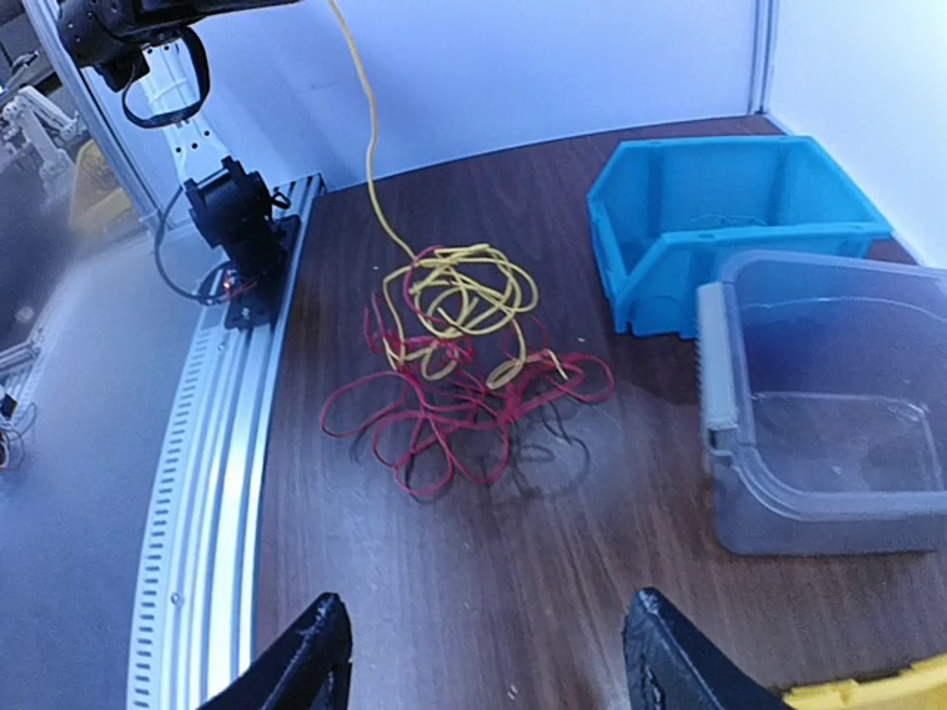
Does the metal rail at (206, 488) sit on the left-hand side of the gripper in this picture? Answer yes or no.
yes
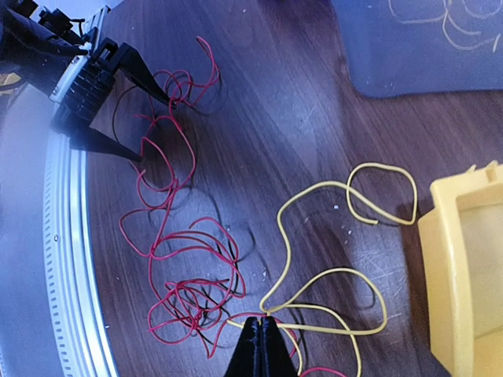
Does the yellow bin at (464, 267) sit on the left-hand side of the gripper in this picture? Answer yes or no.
no
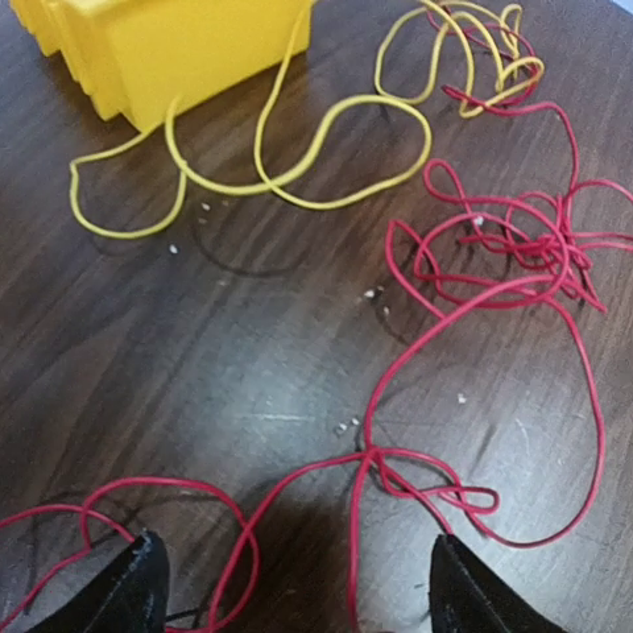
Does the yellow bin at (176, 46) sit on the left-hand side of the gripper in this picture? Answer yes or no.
yes
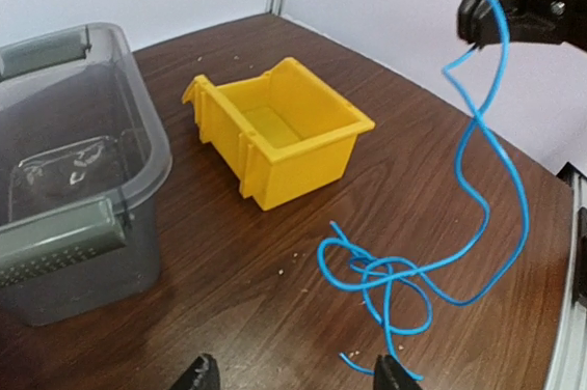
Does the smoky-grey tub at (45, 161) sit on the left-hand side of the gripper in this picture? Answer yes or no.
yes
